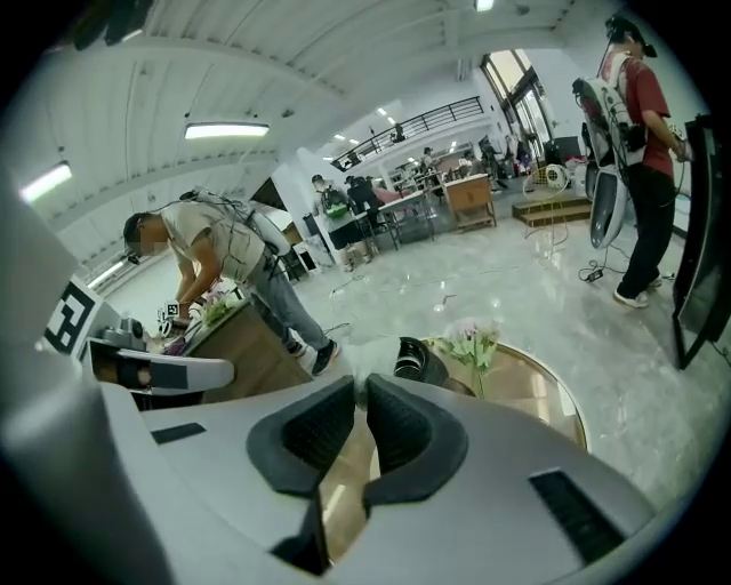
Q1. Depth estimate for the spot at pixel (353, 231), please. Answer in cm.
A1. 273.2

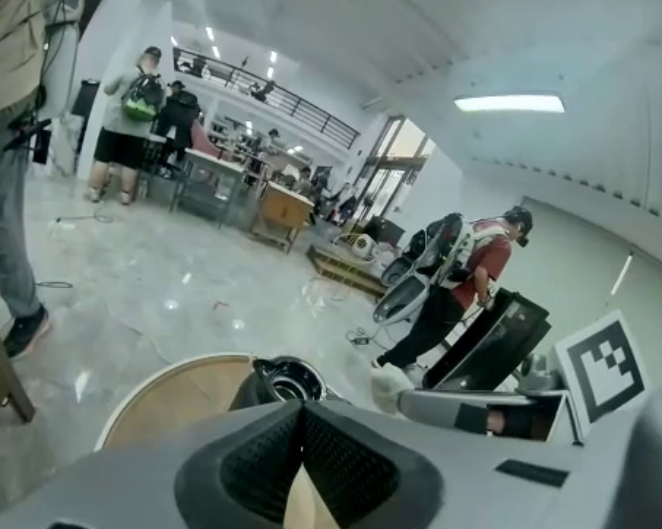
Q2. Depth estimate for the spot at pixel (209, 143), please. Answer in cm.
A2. 256.2

